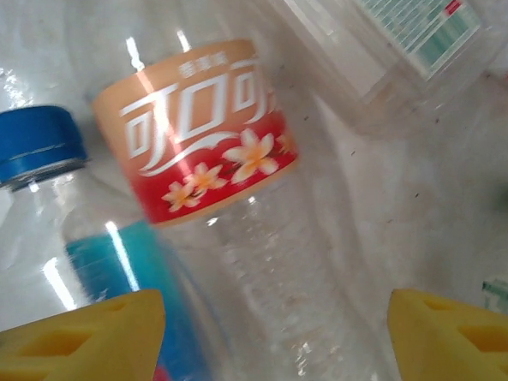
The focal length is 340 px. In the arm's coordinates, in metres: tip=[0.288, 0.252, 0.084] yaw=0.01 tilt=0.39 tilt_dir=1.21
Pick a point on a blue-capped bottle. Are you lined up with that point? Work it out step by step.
Blue-capped bottle: at (34, 145)
Spot straight below the gripper: (252, 237)
Error right in the picture ≈ -0.075 m
Error up in the picture ≈ 0.045 m
Picture right, in the arm's axes = (cos(yaw), sin(yaw)) = (cos(0.01), sin(0.01)) = (1.000, 0.010)
Picture up, in the arm's axes = (-sin(yaw), cos(yaw)) = (-0.010, 1.000)
Move = error right · picture right + error up · picture up = -0.075 · (1.000, 0.010) + 0.045 · (-0.010, 1.000) = (-0.075, 0.044) m
New position = tip + move = (0.288, 0.252) + (-0.075, 0.044) = (0.213, 0.296) m
Length of the move = √((-0.075)² + 0.044²) = 0.087 m
Lined up (within 0.02 m)? 0.087 ≥ 0.02, so no
